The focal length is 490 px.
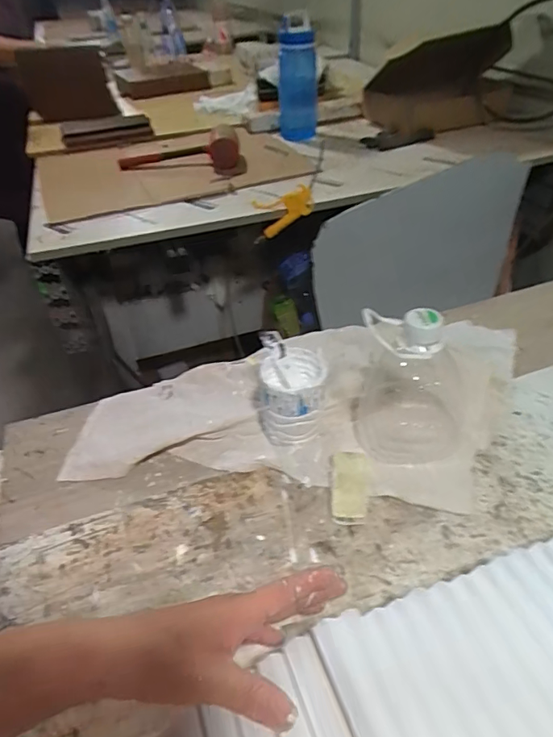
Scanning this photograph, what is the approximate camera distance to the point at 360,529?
437mm

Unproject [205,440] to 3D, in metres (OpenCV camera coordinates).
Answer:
(-0.077, 0.078, 0.525)

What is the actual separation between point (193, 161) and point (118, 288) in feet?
1.38

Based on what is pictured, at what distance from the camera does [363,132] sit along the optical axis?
143.3 cm

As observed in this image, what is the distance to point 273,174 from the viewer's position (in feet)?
3.73

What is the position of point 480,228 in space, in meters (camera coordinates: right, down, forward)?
(0.512, -0.352, 1.227)

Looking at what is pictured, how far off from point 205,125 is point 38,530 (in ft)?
4.62

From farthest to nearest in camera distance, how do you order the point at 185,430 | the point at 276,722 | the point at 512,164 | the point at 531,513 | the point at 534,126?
1. the point at 534,126
2. the point at 512,164
3. the point at 185,430
4. the point at 531,513
5. the point at 276,722

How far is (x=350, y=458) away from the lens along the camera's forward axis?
0.47 meters

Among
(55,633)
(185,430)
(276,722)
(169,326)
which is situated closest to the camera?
(276,722)

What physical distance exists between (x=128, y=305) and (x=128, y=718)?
1.27 meters

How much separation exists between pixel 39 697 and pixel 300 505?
9.78 inches

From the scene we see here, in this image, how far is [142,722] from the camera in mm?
332

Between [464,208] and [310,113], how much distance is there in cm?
51.7

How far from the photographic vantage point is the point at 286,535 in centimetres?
43.6

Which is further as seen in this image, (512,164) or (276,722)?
(512,164)

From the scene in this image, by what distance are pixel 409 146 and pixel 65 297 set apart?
902 millimetres

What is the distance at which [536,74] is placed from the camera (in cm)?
127.8

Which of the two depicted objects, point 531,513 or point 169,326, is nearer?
point 531,513

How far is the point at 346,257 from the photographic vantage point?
1151 millimetres

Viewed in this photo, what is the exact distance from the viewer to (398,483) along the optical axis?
46.8 cm

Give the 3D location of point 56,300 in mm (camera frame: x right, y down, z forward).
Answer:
(-496, -154, 1103)
